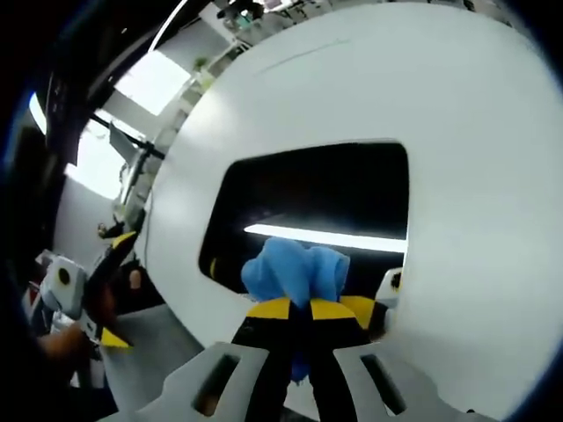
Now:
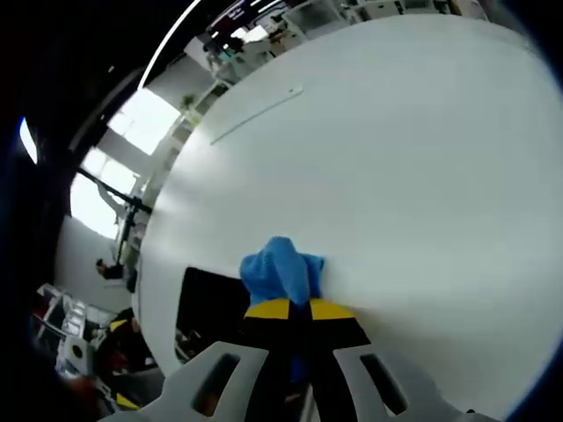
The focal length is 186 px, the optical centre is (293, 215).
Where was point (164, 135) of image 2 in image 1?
[173, 97]
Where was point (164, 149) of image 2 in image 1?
[172, 110]
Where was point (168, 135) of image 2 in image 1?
[176, 97]
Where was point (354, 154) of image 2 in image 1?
[403, 73]
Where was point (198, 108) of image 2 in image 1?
[210, 70]
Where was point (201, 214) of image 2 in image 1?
[246, 121]
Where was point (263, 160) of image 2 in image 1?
[319, 76]
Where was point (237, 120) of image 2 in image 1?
[276, 60]
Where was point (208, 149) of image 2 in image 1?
[243, 83]
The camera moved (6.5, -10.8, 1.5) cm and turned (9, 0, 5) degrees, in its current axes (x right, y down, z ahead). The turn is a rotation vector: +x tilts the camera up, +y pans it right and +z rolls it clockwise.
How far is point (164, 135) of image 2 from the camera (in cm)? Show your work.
Same point in image 1: (173, 97)
Lens distortion: too large to triangulate
Estimated depth ~ 375.0 cm
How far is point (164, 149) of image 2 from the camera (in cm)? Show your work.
Same point in image 1: (172, 110)
Lens distortion: too large to triangulate
Estimated depth ~ 378.2 cm
